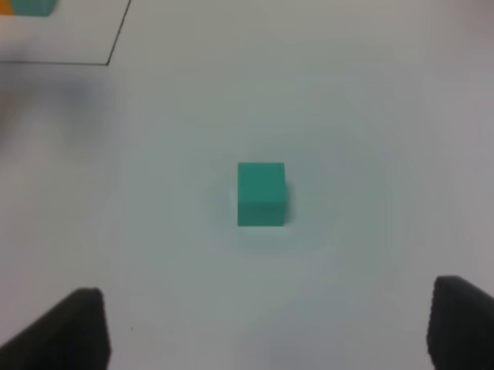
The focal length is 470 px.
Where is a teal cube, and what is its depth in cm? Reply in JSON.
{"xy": [263, 192], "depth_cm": 38.6}
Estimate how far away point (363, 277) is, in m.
0.38
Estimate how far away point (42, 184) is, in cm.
42.5
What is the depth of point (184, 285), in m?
0.37
